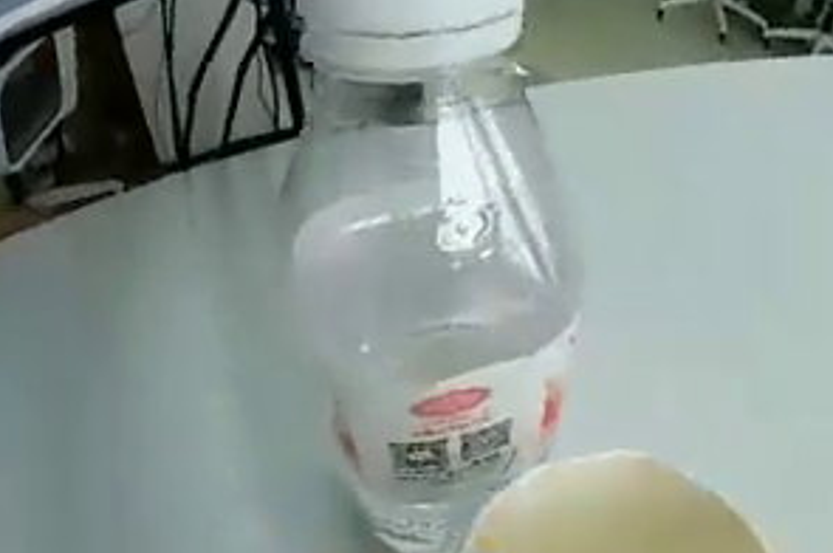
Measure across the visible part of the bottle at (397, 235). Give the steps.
Actual size ~ 4.5 cm
Opposite edges: (291, 252), (559, 210)
Apparent size = sqrt((559 - 291)**2 + (252 - 210)**2) = 271 px
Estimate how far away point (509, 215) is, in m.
0.089
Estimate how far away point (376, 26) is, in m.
0.065
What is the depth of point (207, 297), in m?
0.261
